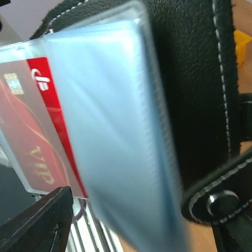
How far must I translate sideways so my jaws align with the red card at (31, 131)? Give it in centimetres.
6 centimetres left
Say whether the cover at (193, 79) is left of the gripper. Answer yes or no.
no
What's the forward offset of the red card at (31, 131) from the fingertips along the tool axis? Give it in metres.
0.03 metres
